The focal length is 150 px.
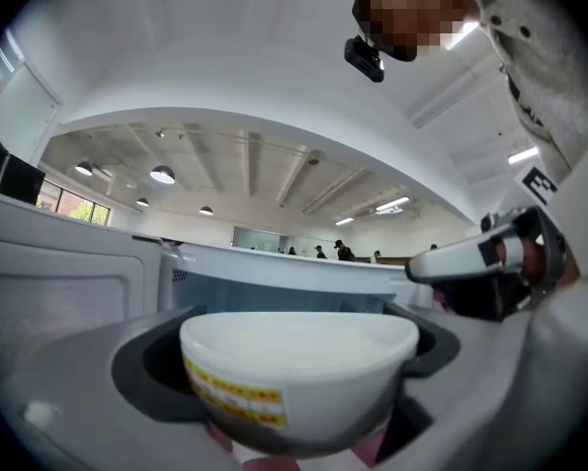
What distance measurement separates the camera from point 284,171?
4.55 m

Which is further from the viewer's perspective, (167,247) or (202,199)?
(202,199)

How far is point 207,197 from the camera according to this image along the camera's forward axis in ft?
18.01

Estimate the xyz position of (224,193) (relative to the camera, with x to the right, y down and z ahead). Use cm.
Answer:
(-279.9, -165.7, 567.1)

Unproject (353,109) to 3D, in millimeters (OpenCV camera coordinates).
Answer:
(711, -1487, 1427)

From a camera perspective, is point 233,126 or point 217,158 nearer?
point 233,126

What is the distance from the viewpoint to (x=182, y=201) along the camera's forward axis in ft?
16.98

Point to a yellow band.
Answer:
(264, 395)

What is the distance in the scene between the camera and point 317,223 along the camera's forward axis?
658.8 cm

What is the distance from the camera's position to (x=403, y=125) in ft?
5.60

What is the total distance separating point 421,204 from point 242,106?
207.10 inches

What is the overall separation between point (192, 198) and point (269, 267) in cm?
668.9

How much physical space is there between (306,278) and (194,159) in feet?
17.08

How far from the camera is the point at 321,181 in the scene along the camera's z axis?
4.74 m

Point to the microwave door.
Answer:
(58, 288)

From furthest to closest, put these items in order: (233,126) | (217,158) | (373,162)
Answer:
(217,158) > (373,162) > (233,126)

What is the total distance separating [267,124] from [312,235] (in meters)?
5.52

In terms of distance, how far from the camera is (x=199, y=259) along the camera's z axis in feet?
0.51

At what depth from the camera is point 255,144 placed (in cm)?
344.2
